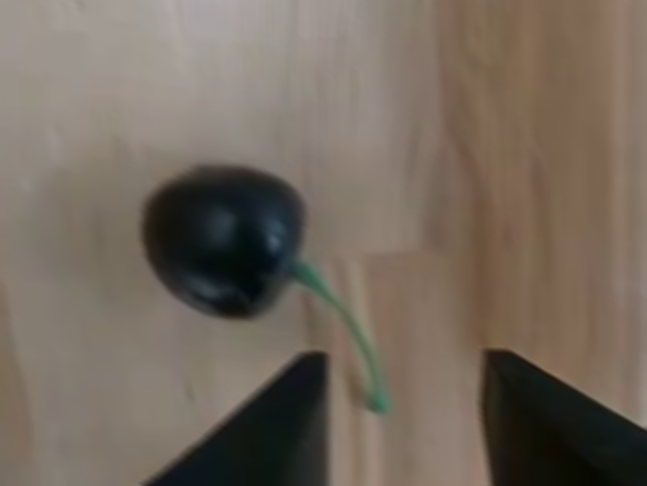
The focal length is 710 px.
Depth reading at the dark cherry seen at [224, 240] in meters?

The dark cherry seen at [224, 240] sits about 0.109 m away.

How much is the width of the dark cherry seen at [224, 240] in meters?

It measures about 0.025 m.

